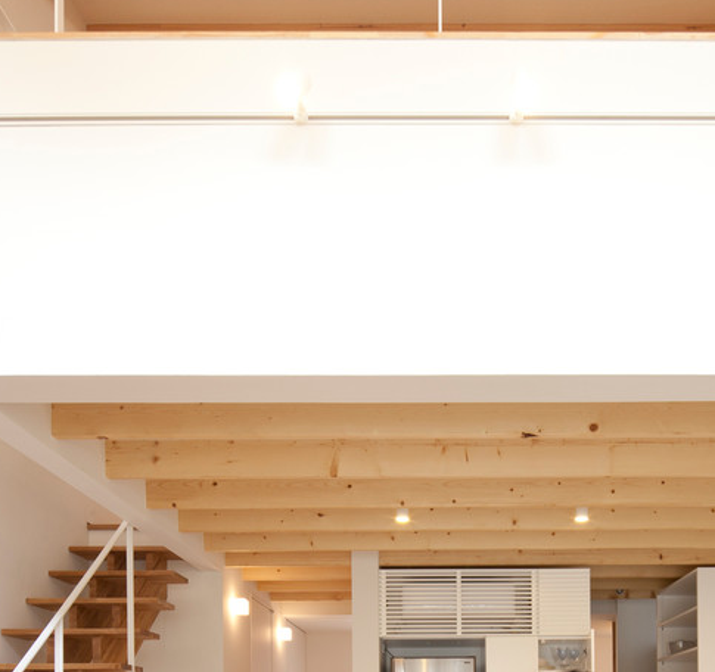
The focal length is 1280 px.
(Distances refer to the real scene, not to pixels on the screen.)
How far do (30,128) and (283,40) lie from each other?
893 millimetres

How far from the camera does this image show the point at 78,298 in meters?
4.30

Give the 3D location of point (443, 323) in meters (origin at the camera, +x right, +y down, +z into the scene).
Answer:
(0.28, -0.04, 4.24)

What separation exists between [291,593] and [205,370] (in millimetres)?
7140

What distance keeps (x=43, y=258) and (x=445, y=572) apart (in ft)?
18.8

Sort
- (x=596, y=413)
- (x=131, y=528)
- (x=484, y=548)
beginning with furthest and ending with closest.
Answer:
(x=484, y=548)
(x=131, y=528)
(x=596, y=413)

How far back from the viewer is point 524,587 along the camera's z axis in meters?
9.39

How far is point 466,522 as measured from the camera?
754 cm

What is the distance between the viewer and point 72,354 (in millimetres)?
4260

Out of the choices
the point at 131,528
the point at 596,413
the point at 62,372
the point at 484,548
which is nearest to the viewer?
the point at 62,372

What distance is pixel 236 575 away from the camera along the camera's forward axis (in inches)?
371

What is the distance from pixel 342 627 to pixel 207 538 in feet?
20.1

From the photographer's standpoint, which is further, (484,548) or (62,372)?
(484,548)

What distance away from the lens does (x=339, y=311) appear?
4.27 meters

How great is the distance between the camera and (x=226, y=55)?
444 centimetres

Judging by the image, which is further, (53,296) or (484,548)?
(484,548)

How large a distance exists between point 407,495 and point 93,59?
315 cm

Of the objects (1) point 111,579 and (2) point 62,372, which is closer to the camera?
(2) point 62,372

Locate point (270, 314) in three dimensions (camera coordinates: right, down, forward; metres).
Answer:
(-0.28, -0.07, 4.27)

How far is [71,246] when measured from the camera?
433 centimetres

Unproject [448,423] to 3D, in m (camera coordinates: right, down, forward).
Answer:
(0.38, 0.37, 5.33)

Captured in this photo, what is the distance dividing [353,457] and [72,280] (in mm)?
1986

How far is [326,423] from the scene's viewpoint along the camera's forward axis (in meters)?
5.32
